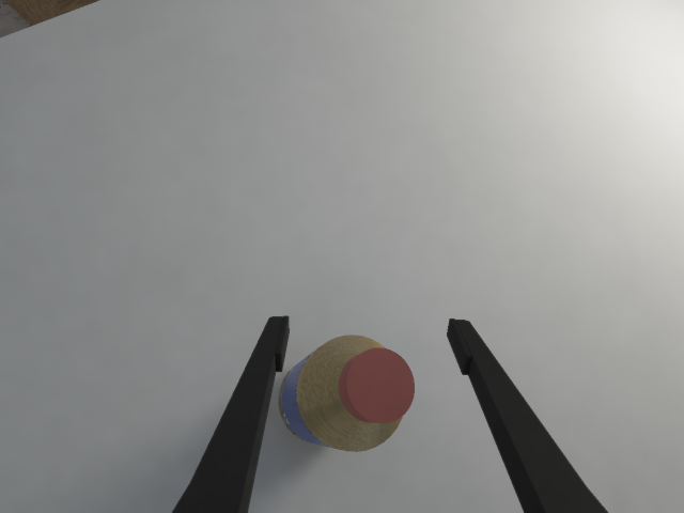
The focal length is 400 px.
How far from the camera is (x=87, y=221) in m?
0.272

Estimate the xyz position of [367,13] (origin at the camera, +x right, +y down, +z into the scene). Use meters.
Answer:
(0.027, -0.265, 0.433)

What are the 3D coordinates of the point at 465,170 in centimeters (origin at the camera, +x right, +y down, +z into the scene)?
(12.0, -8.4, 38.6)

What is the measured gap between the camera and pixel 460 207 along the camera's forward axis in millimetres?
367

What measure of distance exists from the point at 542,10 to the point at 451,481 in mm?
586

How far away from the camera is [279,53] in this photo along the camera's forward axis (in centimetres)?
37.7

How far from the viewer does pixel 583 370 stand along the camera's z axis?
1.107ft

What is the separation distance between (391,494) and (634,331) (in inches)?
10.86

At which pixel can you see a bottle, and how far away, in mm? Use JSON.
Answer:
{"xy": [346, 394], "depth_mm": 162}

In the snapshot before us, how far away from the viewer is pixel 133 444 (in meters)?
0.232

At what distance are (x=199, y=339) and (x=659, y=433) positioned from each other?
0.382 meters

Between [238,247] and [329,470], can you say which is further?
[238,247]

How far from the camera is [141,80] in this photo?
1.066ft

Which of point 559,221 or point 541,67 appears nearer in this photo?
point 559,221

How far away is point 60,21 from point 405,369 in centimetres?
38.4

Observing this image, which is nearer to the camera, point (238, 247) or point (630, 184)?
point (238, 247)

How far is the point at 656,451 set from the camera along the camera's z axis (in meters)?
0.327

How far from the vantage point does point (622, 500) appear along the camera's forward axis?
303 millimetres
